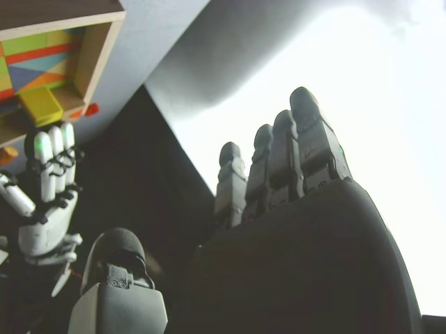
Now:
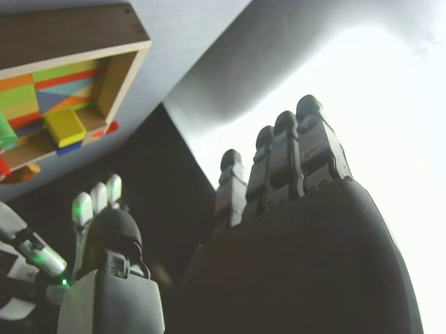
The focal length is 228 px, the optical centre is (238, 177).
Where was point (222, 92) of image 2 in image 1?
[206, 74]
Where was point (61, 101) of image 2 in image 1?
[36, 78]
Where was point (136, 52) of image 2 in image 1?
[109, 24]
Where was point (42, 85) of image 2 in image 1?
[14, 59]
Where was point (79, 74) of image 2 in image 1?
[52, 48]
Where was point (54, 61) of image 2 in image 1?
[24, 29]
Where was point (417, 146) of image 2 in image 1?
[395, 128]
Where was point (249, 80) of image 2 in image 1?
[232, 61]
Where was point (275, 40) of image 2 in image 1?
[258, 20]
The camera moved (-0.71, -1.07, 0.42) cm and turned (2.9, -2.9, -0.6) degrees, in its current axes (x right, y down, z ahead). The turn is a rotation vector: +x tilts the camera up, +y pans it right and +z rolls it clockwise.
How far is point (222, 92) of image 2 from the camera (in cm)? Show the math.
Same point in image 1: (206, 74)
Lens distortion: small
With the camera's turn undone = (206, 74) rotated by (-2.9, 2.9, 0.6) degrees = (219, 88)
Disparity in y = 88 - 92 = -4 px, too small to triangulate
Depth ≈ 51.2 cm
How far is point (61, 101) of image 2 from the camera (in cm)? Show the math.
Same point in image 1: (36, 78)
Lens distortion: small
With the camera's turn undone = (36, 78) rotated by (-2.9, 2.9, 0.6) degrees = (60, 93)
Disparity in y = 93 - 101 = -8 px, too small to triangulate
Depth ≈ 23.4 cm
